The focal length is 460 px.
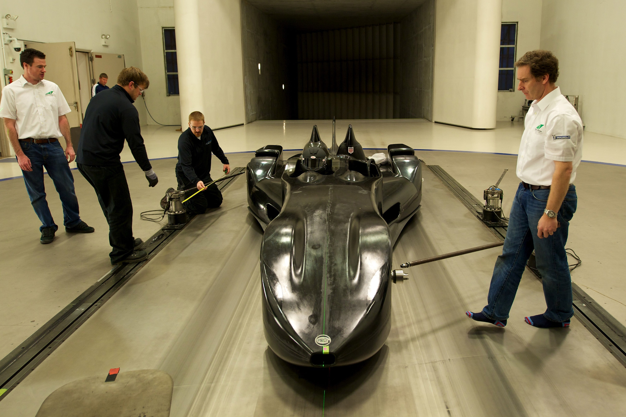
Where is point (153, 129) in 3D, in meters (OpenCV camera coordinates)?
(-5.65, -2.80, 16.42)

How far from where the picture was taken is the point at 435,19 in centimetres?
1622

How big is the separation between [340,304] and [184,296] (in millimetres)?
1743

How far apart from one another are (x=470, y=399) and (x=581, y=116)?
47.8 ft

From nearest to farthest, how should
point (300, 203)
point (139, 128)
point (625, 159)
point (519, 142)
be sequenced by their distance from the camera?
point (300, 203), point (139, 128), point (625, 159), point (519, 142)

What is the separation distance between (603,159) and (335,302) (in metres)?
8.83

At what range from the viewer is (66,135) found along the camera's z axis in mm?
5254

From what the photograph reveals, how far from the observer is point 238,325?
3391 millimetres

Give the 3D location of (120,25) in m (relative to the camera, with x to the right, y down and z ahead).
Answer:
(-6.64, -6.30, 15.94)

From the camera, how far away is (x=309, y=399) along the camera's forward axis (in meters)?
2.56

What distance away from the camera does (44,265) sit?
449cm

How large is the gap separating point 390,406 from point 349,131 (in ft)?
13.3

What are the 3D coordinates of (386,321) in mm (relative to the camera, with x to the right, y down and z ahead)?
(432, 662, 2709)

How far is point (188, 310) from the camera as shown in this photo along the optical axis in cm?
360

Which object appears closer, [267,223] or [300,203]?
[300,203]

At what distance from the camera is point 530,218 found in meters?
2.86

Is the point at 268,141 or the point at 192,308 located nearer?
the point at 192,308

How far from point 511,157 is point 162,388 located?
8685 mm

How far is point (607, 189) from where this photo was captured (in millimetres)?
6789

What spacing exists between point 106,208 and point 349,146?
9.82ft

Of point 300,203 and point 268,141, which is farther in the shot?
point 268,141

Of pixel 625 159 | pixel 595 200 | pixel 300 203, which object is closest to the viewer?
pixel 300 203

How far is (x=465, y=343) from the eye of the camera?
3.08m
